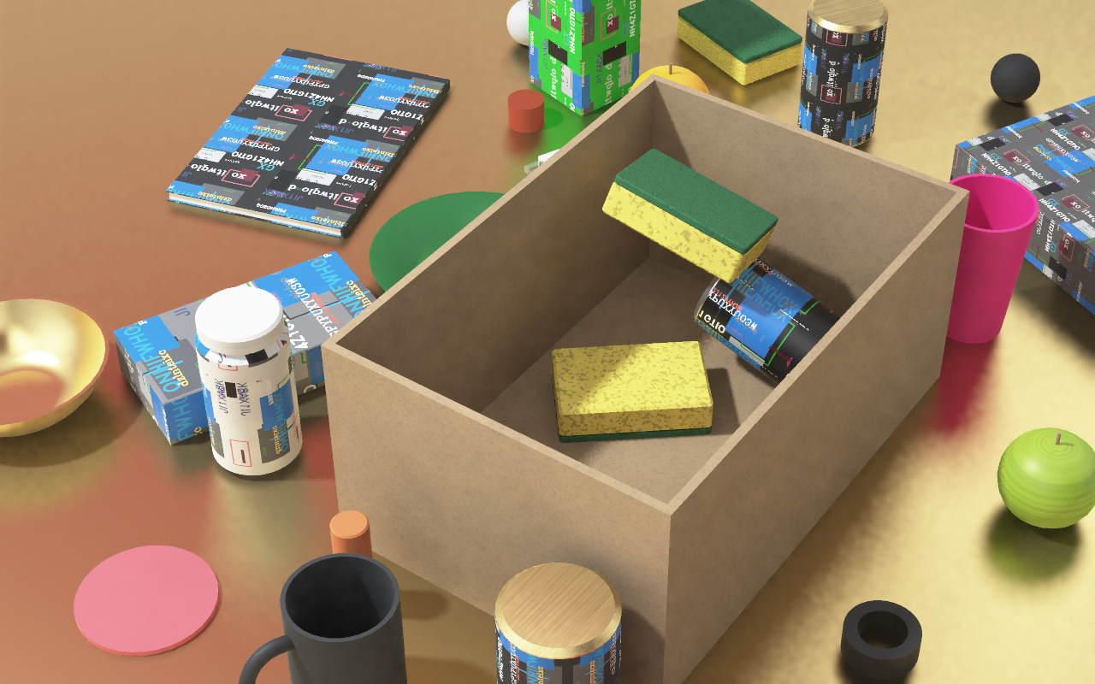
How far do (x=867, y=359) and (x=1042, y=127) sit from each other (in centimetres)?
41.3

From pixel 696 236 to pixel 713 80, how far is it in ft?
1.43

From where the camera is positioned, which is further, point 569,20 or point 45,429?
point 569,20

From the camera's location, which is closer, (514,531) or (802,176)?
(514,531)

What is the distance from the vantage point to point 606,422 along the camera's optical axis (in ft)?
4.57

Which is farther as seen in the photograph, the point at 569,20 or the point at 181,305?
the point at 569,20

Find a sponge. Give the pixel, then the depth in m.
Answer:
[631, 392], 1.398 m

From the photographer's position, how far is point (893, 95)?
1.75m

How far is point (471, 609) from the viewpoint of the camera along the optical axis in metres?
1.29

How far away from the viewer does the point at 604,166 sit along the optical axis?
1442 millimetres

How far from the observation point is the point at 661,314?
1.51m

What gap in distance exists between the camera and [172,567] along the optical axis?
1312mm

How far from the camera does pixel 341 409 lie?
4.118ft

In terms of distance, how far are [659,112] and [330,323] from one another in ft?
0.96

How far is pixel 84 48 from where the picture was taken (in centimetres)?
181.5

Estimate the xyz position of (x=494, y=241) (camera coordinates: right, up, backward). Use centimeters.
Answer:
(-3.7, 6.9, -134.9)

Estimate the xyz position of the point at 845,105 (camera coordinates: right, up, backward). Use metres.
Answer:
(0.250, 0.199, -1.649)

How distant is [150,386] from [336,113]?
40.2 centimetres
